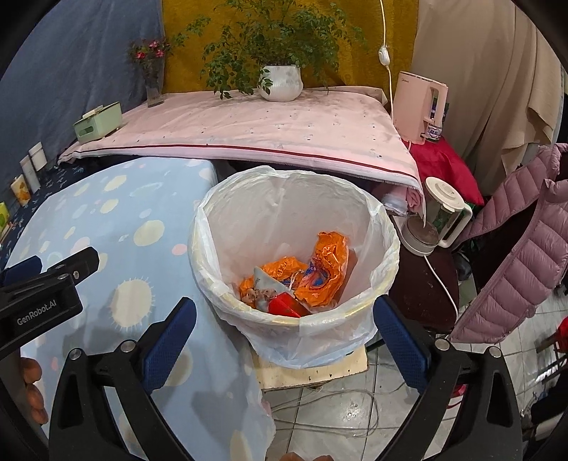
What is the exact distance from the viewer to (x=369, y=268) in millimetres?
270

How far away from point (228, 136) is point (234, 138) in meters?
0.019

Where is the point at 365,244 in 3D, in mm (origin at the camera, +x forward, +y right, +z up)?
(288, 110, -8)

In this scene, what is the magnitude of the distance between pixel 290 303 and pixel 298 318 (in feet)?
0.513

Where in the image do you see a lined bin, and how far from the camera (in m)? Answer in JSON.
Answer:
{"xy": [384, 227], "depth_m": 0.253}

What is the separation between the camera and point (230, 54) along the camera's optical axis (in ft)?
1.608

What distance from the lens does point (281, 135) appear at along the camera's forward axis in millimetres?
401

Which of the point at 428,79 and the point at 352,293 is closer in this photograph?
the point at 352,293

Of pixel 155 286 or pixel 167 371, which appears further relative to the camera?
pixel 155 286

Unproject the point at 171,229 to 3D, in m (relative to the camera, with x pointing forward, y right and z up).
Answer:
(0.265, -0.151, 0.011)

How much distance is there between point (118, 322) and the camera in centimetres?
17.2

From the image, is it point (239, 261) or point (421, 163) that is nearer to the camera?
point (239, 261)

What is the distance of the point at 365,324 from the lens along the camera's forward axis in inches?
8.35

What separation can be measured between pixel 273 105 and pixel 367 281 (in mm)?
604

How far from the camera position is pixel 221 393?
160 millimetres

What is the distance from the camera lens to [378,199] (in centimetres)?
38.8

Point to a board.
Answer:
(319, 368)

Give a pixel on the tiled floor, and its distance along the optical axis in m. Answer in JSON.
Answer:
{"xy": [355, 418], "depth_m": 0.616}

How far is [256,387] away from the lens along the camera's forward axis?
28.1 cm

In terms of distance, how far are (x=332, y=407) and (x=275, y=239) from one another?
2.393ft
